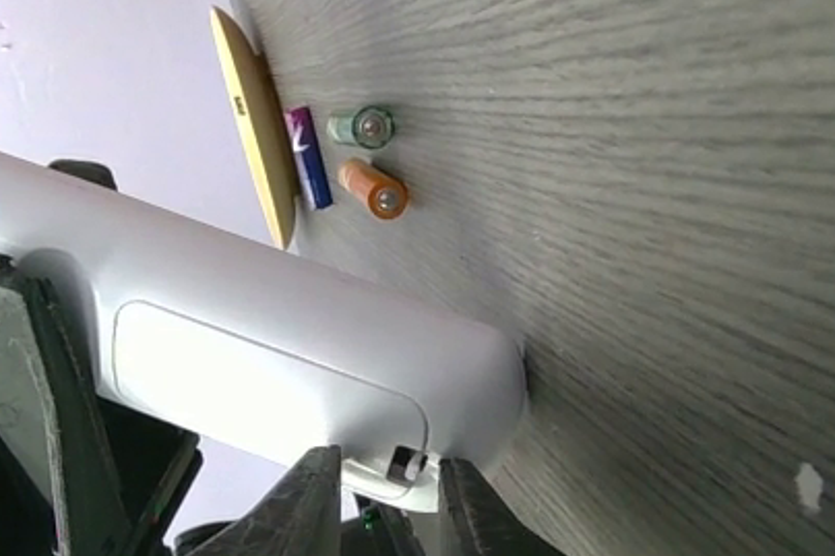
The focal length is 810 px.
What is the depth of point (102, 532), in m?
0.176
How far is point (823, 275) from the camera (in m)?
0.065
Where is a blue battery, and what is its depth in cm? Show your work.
Position in the image: (304, 139)
Endpoints: (296, 108), (321, 208)
Span in pixels = √((321 − 296)² + (208 − 108)²) = 103 px
Actual span ≈ 4.2 cm
Depth = focal length × actual span / span in pixels = 810 × 4.2 / 103 = 33.0 cm
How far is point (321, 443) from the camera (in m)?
0.148
